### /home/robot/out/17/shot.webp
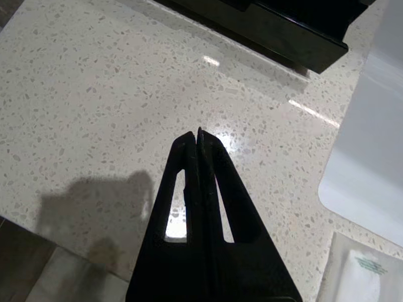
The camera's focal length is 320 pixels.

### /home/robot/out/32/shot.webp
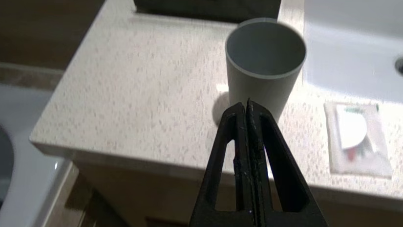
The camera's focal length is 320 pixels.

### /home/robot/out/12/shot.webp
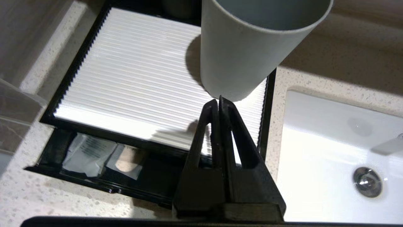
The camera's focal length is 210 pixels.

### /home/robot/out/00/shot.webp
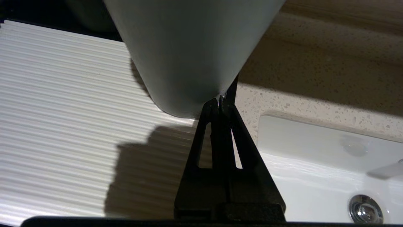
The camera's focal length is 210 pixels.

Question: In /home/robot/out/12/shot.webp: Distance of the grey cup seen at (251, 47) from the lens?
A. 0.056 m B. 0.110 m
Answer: B

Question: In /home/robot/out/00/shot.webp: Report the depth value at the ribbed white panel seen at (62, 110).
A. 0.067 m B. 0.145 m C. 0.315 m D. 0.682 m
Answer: B

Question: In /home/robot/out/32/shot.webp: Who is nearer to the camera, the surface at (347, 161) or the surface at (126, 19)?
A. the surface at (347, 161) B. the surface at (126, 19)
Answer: A

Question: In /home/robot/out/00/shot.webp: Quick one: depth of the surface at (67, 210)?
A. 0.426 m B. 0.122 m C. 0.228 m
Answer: B

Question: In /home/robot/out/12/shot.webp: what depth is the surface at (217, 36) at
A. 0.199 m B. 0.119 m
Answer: B

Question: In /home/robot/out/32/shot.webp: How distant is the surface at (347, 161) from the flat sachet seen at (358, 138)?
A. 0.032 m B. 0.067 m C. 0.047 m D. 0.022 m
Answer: A

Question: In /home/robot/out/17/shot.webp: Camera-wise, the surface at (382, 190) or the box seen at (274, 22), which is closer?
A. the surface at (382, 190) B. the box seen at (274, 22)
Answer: B

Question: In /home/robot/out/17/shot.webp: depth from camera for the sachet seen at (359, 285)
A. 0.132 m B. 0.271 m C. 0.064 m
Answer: B

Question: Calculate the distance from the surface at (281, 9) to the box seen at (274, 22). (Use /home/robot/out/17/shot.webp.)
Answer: 0.016 m.

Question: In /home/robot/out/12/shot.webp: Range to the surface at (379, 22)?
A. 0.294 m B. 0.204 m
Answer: A

